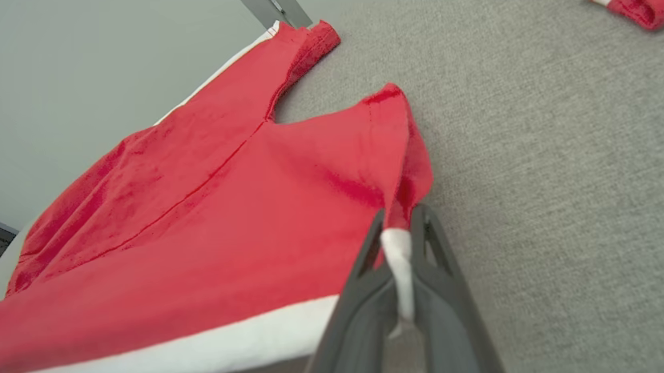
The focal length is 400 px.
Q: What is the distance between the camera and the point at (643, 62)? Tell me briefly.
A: About 138 millimeters from the camera.
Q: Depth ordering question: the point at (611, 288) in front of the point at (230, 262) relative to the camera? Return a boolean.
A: True
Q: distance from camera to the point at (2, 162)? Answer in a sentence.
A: The depth is 1025 millimeters.
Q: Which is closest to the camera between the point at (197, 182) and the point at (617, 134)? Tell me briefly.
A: The point at (617, 134), by the look of it.
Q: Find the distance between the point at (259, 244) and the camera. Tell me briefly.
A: Roughly 182 millimeters from the viewpoint.
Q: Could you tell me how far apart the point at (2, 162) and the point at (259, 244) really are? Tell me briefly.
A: Approximately 1122 millimeters.
